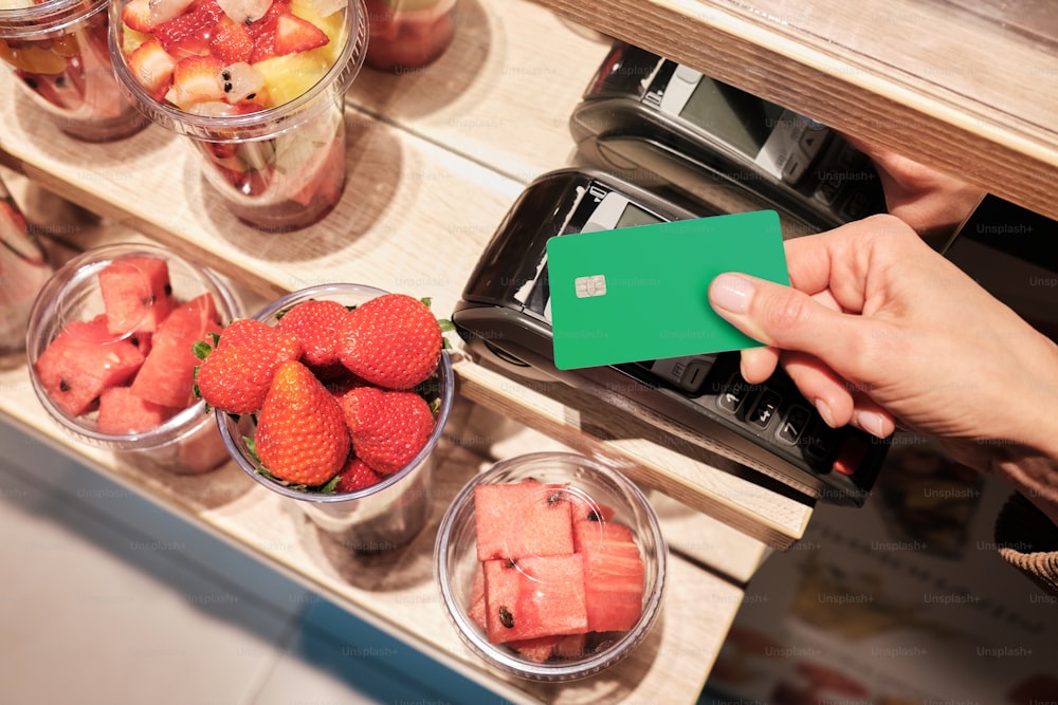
[request] What distance is the payment terminal seen at x=652, y=384 from the camera at (metres)?
[reply] 0.46 m
[request] For a 0.2 m opening, is the plastic fruit cup seen at x=371, y=503 narrow enough?
[reply] yes
[request] What is the length of the payment terminal seen at x=652, y=384 at its widest or tallest, whichever is longer (metres)?
[reply] 0.17 m
[request] Is the payment terminal seen at x=652, y=384 more than 0.2 m wide, edge to edge?
[reply] no
[request] Which object has the greater depth, the whole strawberry seen at x=301, y=428 or the plastic fruit cup seen at x=371, y=503?
[reply] the plastic fruit cup
[request] Looking at the picture, what's the actual width of the whole strawberry seen at x=301, y=428 (metres)?
[reply] 0.03 m
